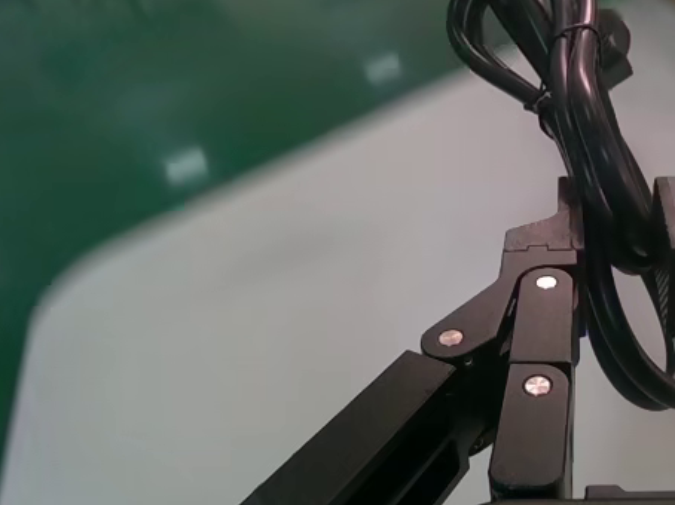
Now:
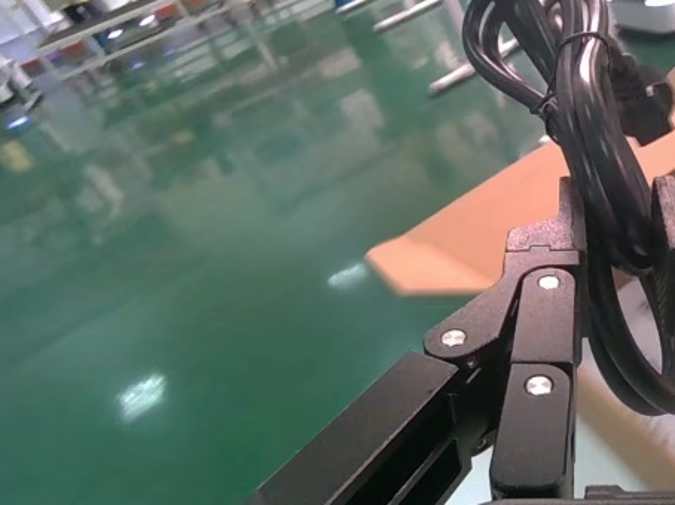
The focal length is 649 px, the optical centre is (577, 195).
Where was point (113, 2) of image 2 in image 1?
out of view
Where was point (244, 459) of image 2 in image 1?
hidden
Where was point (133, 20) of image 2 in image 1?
out of view
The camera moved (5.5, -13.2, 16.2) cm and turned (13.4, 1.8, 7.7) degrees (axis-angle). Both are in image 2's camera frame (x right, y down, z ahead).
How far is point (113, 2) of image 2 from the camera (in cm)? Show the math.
Match in image 1: out of view, so can't triangulate
Depth by eye ≈ 532.1 cm
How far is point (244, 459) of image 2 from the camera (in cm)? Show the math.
Match in image 1: hidden, so can't triangulate
Depth by eye ≈ 143.6 cm
